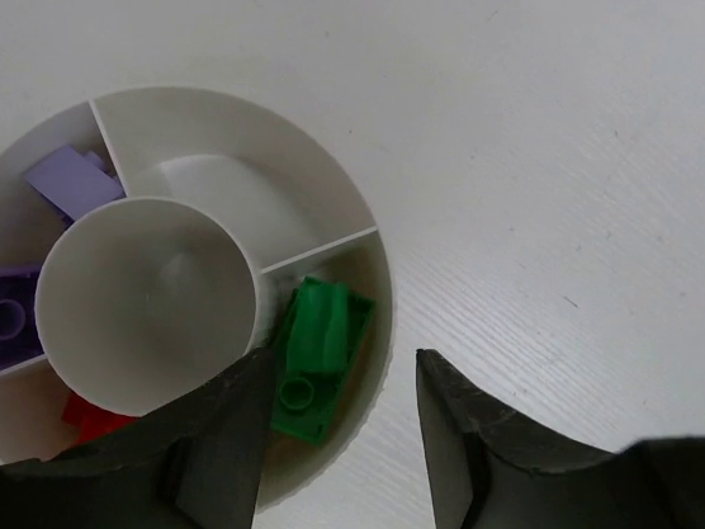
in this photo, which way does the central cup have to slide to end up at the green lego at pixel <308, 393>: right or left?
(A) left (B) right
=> B
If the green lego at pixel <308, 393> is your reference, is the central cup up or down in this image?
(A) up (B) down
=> A
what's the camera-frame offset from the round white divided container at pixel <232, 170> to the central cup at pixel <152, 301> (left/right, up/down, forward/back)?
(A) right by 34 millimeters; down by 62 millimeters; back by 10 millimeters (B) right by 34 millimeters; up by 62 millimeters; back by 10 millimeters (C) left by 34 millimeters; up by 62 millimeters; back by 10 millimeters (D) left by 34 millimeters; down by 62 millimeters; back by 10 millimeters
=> D
